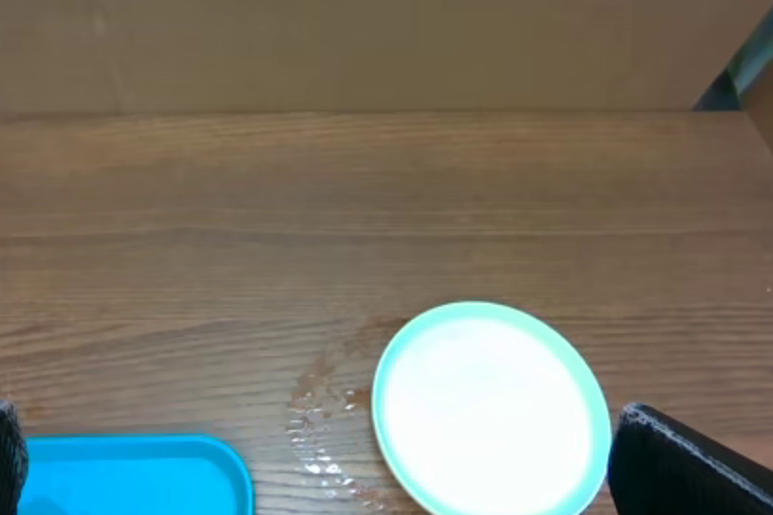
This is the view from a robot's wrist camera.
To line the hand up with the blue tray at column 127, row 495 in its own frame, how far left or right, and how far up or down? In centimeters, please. left: 14.3, down: 31.7
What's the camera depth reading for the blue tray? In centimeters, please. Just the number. 46.4
